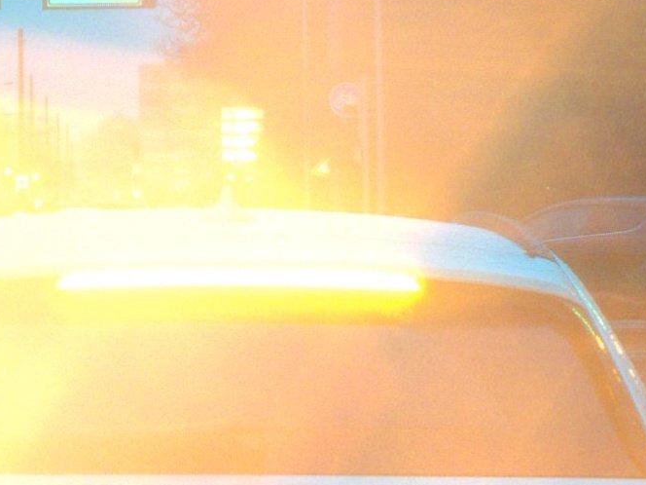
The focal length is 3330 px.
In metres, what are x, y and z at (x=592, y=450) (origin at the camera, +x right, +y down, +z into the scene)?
(0.39, 0.30, 4.89)

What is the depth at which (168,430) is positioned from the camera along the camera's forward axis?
4.92 m

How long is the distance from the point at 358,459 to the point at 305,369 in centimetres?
15

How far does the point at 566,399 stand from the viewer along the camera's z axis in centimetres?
490

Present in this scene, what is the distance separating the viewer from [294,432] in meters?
4.92

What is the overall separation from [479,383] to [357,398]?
182 mm

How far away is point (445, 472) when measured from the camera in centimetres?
493

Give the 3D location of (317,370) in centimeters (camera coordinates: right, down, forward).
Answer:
(-1, 19, 492)

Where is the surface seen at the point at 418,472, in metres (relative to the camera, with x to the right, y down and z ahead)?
(0.14, 0.34, 4.92)

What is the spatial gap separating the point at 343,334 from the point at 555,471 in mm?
369

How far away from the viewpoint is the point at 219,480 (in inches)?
193

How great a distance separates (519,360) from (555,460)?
17 centimetres

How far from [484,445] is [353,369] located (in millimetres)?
230

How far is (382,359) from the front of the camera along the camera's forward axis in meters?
4.93

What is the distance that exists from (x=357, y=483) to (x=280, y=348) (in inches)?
9.2

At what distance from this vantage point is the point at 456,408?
492cm

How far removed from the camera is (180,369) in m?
4.92

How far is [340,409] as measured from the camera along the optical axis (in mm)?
4912
